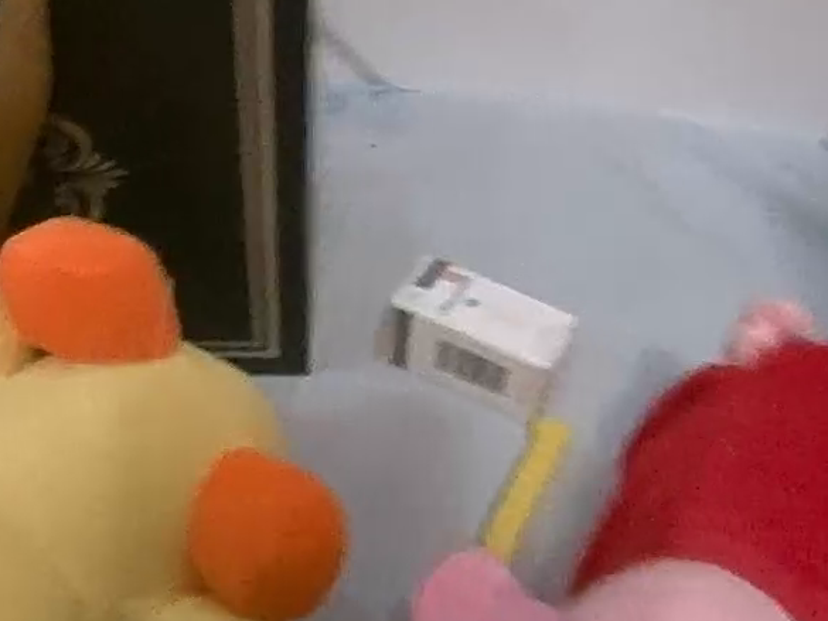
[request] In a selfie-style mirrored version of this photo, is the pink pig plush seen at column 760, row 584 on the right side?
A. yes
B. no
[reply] B. no
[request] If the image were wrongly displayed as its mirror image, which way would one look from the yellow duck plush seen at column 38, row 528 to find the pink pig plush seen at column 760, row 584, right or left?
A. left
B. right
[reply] A. left
